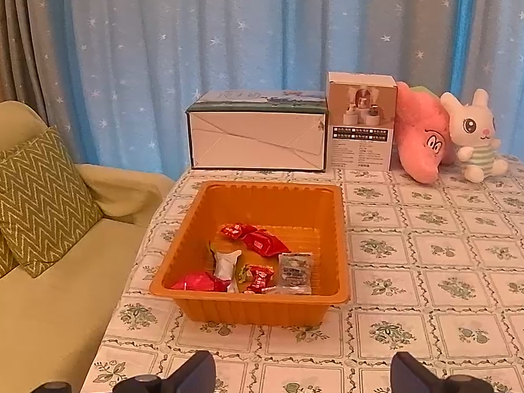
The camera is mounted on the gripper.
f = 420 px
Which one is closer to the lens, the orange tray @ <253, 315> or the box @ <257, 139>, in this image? That's the orange tray.
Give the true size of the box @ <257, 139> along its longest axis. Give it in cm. I'd guess 27.2 cm.
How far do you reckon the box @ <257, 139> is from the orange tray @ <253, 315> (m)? approx 0.441 m
